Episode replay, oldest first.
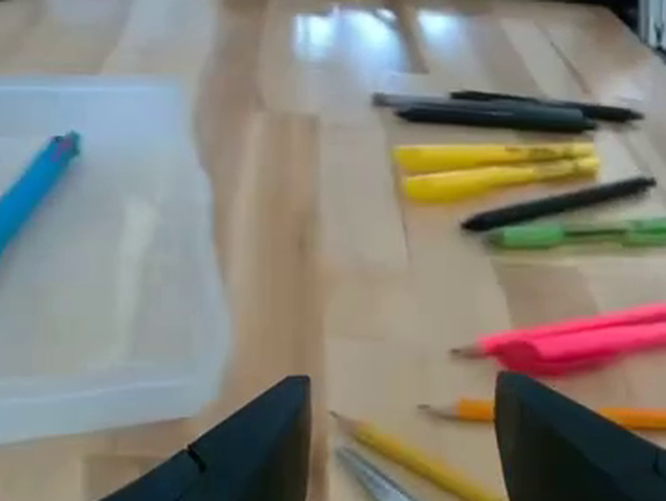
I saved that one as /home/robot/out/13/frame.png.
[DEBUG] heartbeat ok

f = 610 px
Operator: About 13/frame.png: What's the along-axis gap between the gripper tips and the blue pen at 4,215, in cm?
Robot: 17.1 centimeters
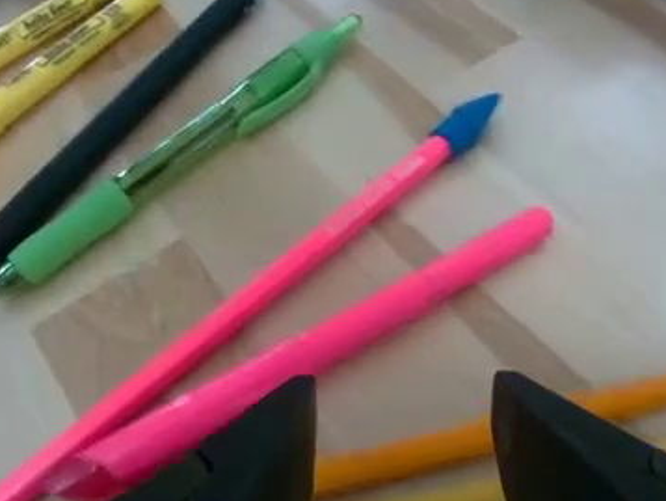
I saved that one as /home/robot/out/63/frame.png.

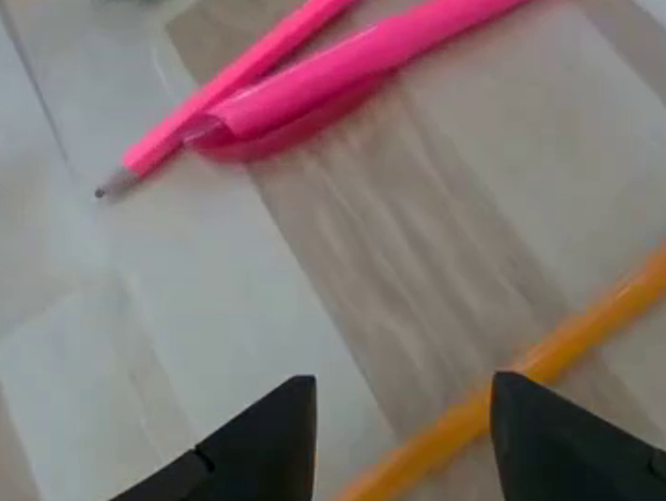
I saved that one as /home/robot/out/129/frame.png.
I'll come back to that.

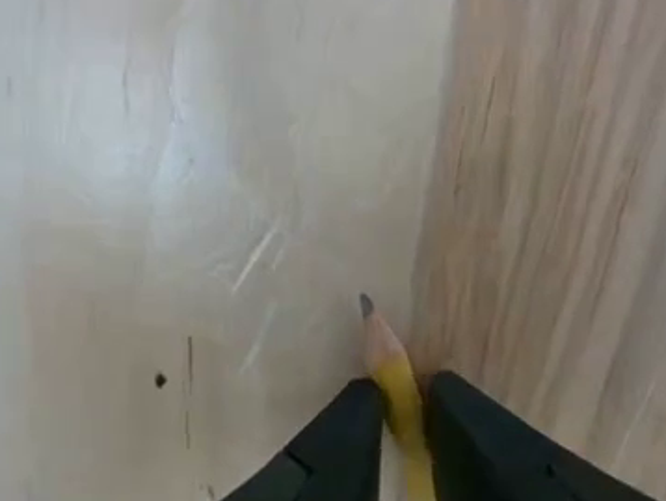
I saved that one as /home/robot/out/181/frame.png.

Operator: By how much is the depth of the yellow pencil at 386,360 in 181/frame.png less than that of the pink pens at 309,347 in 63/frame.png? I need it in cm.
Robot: 4.3 centimeters
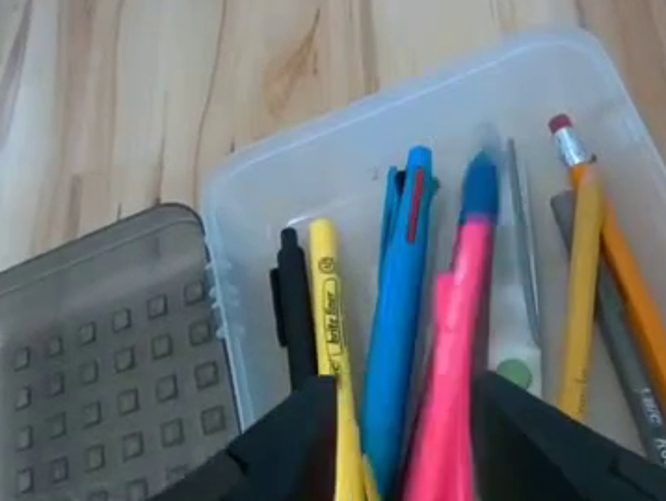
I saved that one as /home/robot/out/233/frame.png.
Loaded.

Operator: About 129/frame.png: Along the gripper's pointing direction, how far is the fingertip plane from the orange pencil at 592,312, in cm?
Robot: 2.3 centimeters
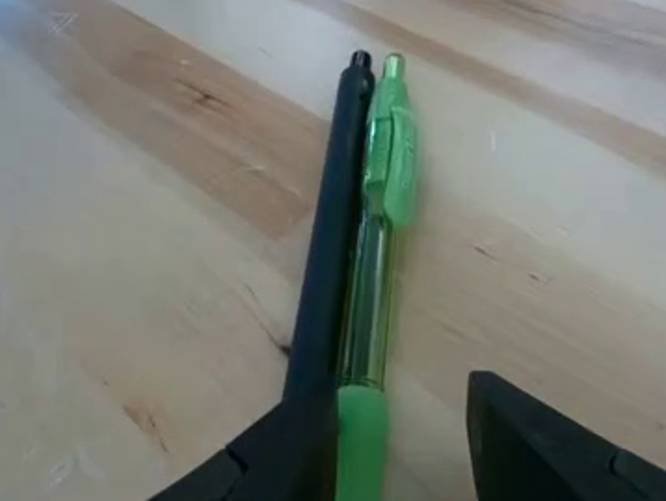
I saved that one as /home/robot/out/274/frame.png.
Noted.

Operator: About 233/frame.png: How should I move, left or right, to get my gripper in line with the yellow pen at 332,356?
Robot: Left
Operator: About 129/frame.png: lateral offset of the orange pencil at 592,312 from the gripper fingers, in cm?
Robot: Right 4.1 centimeters
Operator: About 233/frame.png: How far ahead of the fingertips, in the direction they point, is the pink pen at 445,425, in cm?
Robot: 4.6 centimeters
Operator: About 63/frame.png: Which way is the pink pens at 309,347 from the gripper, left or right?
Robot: Left
